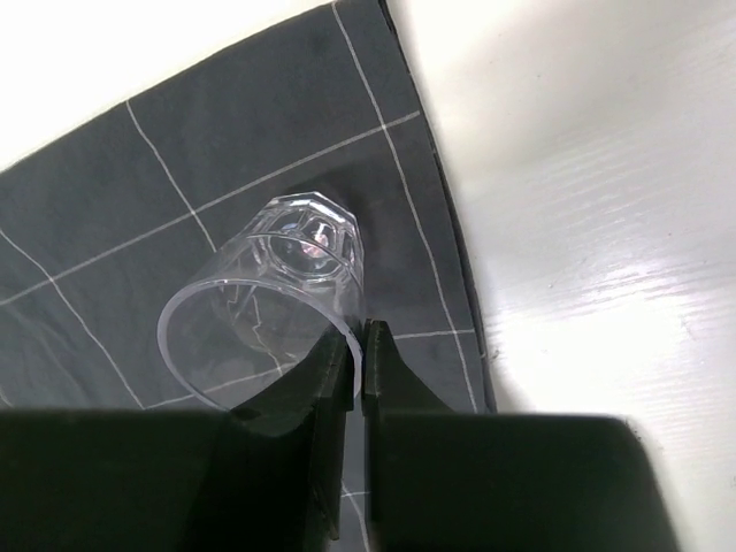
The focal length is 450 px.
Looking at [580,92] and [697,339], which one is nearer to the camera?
[580,92]

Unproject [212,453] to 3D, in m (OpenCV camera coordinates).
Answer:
(-0.012, 0.013, 0.032)

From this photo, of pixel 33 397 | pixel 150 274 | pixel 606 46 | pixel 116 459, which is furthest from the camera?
pixel 33 397

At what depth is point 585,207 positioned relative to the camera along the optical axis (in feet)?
0.565

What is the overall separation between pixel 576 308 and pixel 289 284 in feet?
0.401

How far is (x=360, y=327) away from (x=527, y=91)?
0.337 ft

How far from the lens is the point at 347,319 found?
132mm

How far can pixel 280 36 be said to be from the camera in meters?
0.167

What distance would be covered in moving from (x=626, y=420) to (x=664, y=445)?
0.023m

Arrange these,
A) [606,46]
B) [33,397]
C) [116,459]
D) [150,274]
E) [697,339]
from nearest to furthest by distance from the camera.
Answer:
1. [116,459]
2. [606,46]
3. [697,339]
4. [150,274]
5. [33,397]

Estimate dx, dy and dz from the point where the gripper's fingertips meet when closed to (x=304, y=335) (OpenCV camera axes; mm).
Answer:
(-22, 4, 18)

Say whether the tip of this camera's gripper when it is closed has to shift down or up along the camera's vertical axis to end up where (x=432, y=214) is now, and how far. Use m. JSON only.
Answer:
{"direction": "up", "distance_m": 0.043}

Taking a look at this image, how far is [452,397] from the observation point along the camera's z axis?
0.705ft

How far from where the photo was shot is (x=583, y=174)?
0.549ft

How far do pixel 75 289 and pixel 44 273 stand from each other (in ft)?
0.060

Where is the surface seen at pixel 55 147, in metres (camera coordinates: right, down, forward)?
(-0.148, -0.057, 0.204)

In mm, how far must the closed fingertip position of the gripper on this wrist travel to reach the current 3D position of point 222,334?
50

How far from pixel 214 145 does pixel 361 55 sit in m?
0.072

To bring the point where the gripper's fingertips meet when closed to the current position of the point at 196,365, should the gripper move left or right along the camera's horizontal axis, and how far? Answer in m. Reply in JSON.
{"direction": "left", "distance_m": 0.055}

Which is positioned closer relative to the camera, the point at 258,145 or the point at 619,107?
the point at 619,107

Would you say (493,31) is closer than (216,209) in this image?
Yes

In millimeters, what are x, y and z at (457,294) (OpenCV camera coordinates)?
(34, 10, 195)

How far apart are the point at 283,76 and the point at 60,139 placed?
11.3 cm

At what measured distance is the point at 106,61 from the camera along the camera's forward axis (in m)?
0.185

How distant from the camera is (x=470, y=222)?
7.21 inches

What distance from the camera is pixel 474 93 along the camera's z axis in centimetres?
16.4

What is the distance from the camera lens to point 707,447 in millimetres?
203
